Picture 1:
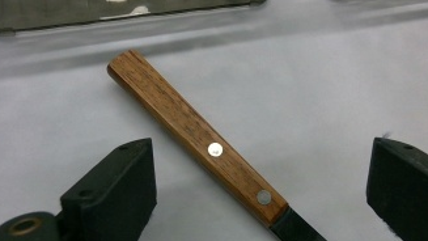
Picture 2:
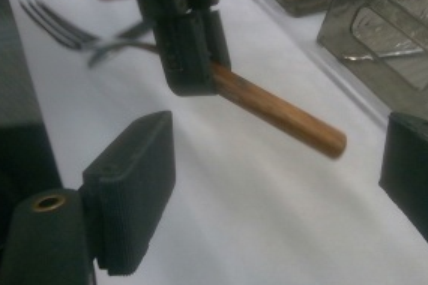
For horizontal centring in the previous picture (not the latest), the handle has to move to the right.
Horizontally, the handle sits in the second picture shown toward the right.
